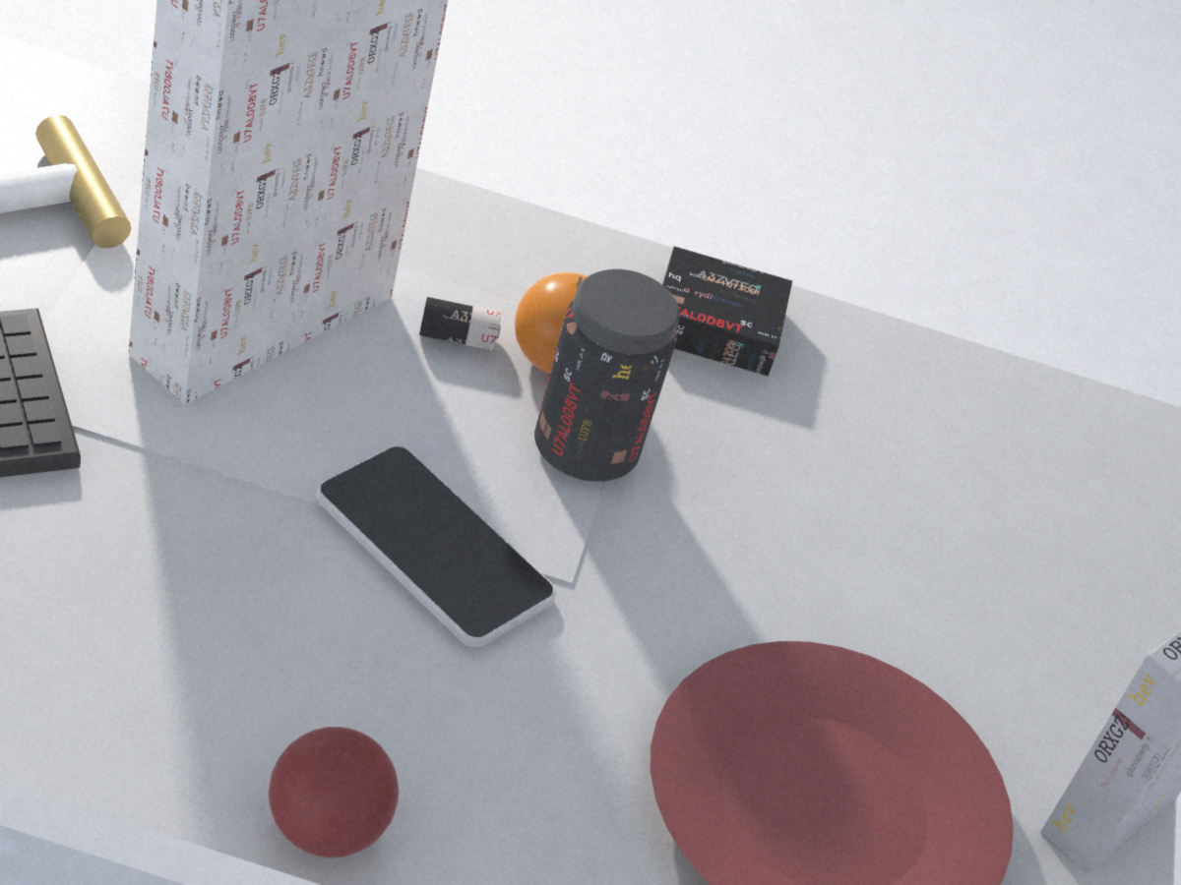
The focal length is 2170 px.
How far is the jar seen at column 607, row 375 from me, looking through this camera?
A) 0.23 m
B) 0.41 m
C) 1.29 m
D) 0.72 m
C
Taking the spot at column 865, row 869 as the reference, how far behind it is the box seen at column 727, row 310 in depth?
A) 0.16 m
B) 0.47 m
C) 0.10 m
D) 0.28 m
D
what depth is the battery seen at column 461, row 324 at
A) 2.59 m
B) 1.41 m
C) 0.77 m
B
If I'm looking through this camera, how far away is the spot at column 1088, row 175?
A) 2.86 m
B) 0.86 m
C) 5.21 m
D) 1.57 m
A
